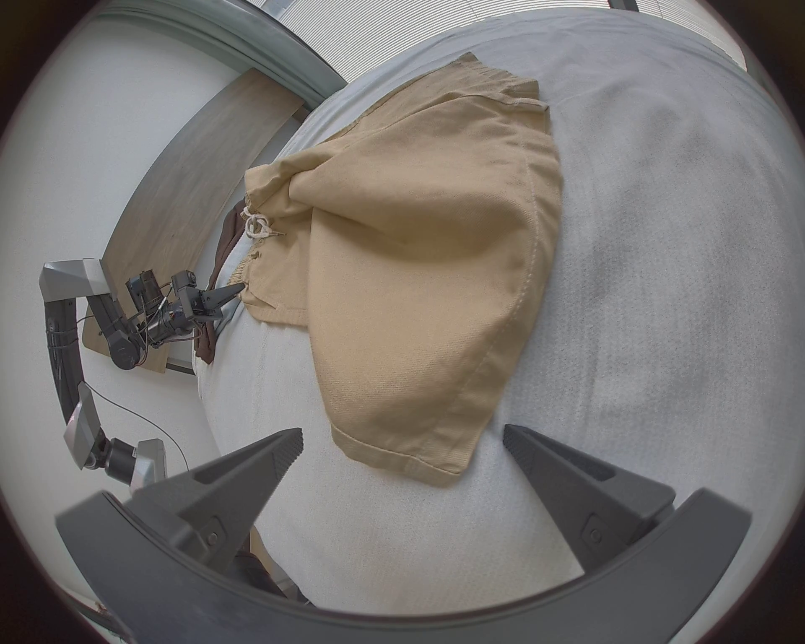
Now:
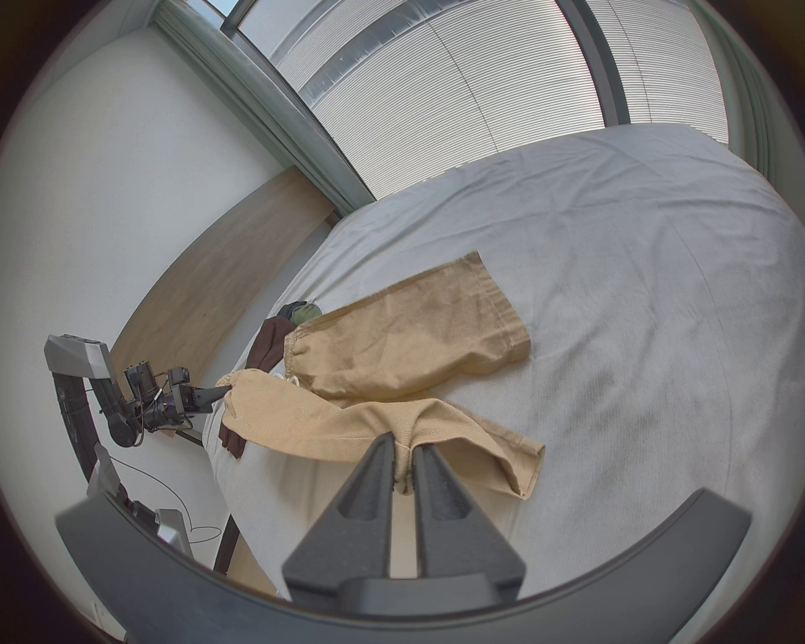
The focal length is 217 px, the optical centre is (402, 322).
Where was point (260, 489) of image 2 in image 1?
[224, 387]
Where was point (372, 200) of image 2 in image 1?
[345, 84]
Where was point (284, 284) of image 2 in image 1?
hidden
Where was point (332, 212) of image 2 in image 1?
[301, 107]
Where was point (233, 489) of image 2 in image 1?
[208, 400]
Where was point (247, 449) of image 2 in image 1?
[217, 350]
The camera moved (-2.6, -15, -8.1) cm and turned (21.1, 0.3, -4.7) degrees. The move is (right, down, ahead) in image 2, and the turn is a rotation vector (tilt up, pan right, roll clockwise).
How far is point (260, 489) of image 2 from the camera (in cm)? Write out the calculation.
Match in image 1: (224, 387)
Lens distortion: too large to triangulate
Estimated depth ≈ 31.5 cm
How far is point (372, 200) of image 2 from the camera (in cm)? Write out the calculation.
Match in image 1: (345, 84)
Lens distortion: too large to triangulate
Estimated depth ≈ 120.5 cm
